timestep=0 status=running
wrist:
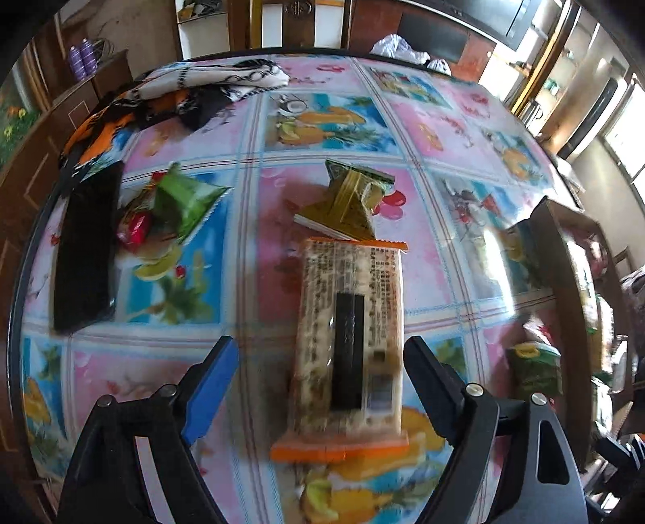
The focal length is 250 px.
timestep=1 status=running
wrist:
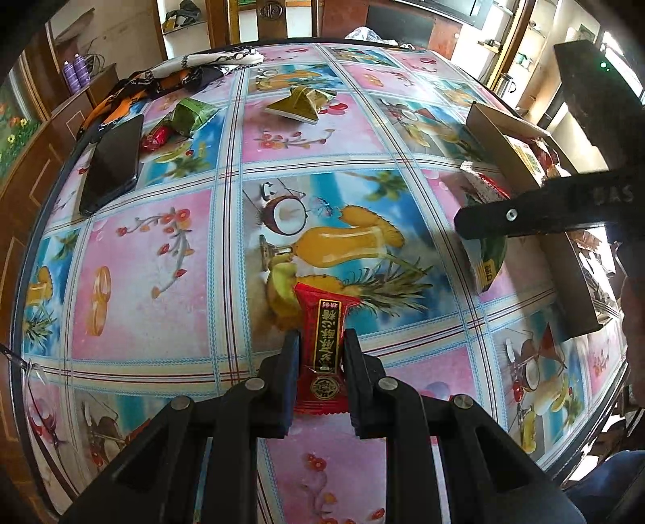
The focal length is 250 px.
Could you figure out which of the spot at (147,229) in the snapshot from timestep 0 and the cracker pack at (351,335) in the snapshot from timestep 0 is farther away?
the spot at (147,229) in the snapshot from timestep 0
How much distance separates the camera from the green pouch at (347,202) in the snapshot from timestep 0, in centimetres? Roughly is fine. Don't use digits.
fifteen centimetres
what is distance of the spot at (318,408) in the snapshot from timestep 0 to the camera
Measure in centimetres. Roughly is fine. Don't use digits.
ten centimetres
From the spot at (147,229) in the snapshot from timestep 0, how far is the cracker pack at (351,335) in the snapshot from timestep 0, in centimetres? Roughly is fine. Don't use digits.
sixteen centimetres
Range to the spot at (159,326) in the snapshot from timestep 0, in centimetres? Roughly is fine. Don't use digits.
thirteen centimetres
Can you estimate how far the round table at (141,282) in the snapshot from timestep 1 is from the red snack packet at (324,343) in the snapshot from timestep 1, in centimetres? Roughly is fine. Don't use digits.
thirteen centimetres
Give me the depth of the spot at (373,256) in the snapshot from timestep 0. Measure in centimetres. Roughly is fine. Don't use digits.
fourteen centimetres
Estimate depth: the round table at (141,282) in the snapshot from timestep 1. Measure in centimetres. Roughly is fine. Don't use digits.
fourteen centimetres
